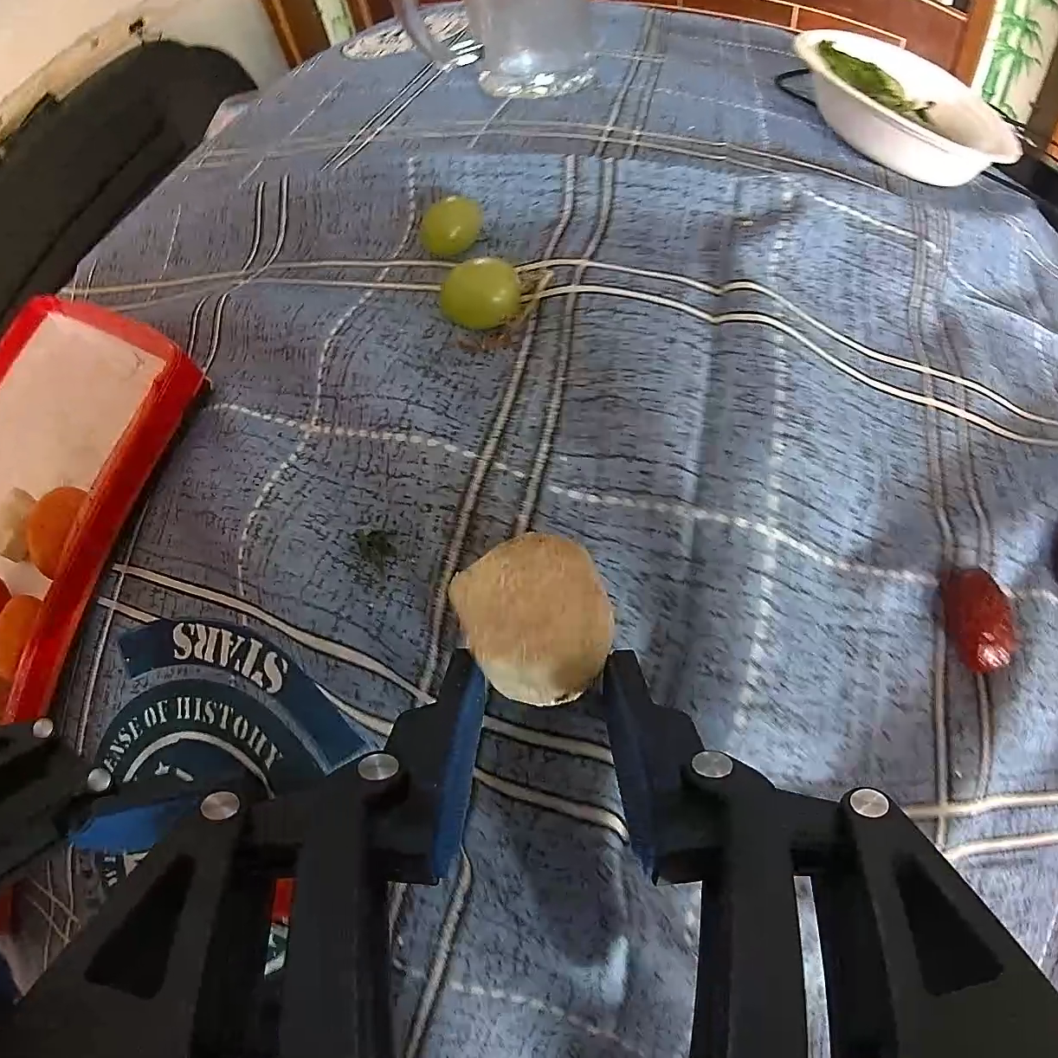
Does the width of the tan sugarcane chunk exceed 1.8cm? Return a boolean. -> true
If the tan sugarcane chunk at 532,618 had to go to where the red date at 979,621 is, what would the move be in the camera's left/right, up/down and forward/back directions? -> right 13cm / down 1cm / forward 1cm
